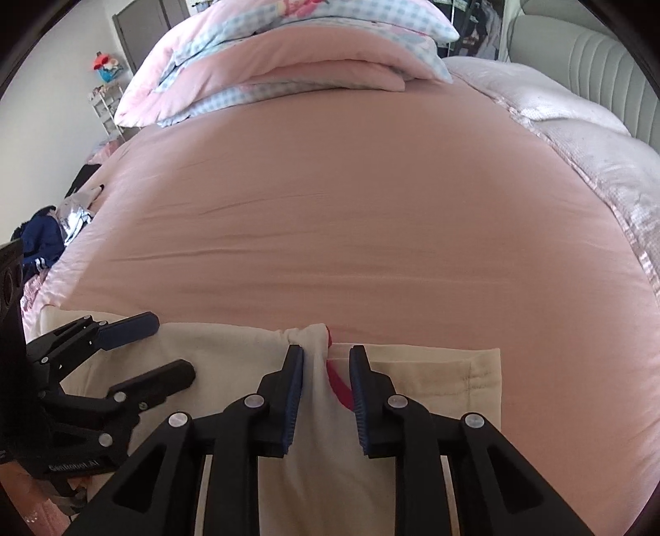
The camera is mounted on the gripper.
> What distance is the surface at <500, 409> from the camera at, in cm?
8
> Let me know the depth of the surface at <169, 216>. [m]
0.21
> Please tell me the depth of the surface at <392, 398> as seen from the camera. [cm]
7
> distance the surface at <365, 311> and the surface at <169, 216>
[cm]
21
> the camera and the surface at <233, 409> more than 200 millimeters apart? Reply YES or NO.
NO
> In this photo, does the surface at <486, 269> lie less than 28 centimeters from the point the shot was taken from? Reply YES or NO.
YES
